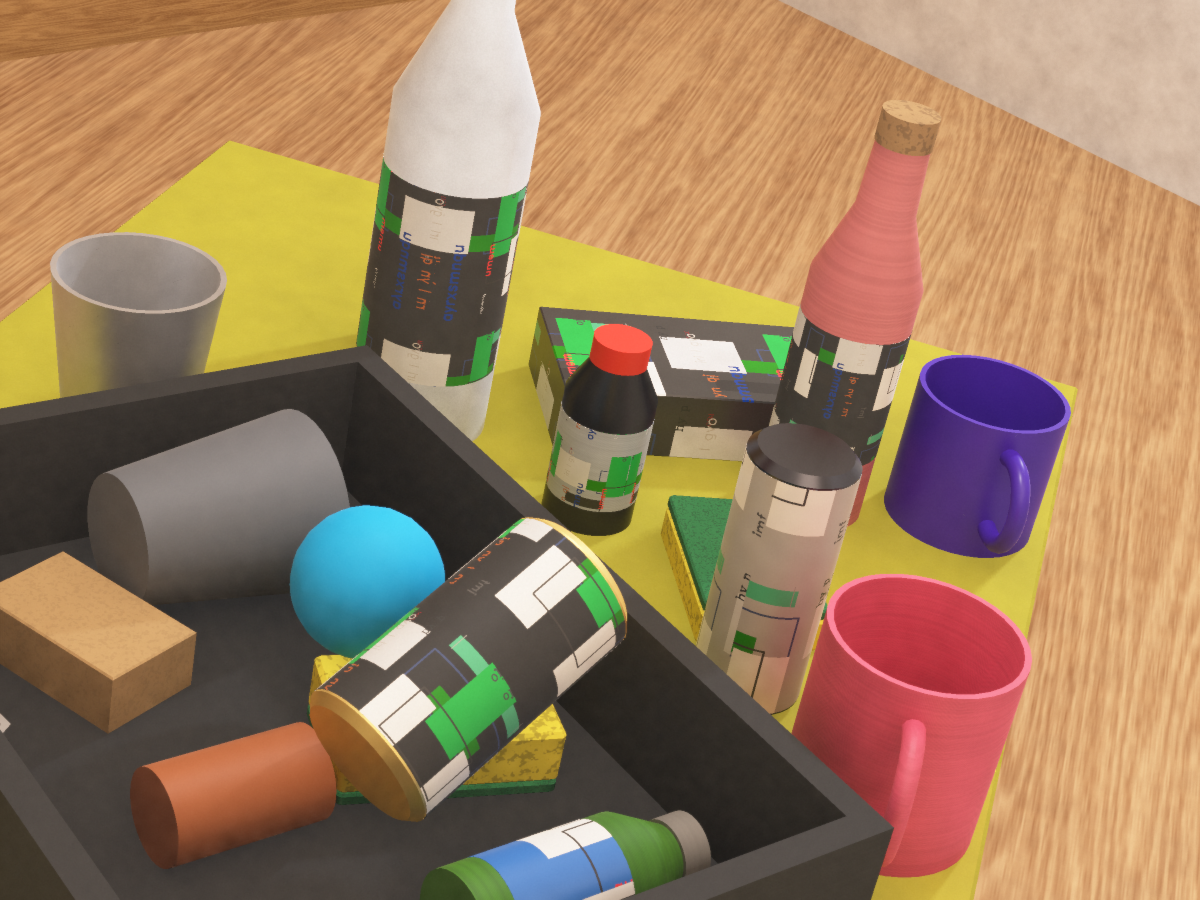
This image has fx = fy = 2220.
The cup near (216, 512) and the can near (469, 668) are 17.6 cm apart.
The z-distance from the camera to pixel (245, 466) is 99.3 cm.
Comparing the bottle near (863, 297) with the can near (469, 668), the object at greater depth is the bottle.
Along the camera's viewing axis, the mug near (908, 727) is 91.1 cm out.
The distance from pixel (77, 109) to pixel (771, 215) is 109.7 cm.
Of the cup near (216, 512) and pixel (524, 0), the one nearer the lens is the cup near (216, 512).
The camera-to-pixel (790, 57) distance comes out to 421.5 cm.
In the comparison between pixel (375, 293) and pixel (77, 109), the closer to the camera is pixel (375, 293).
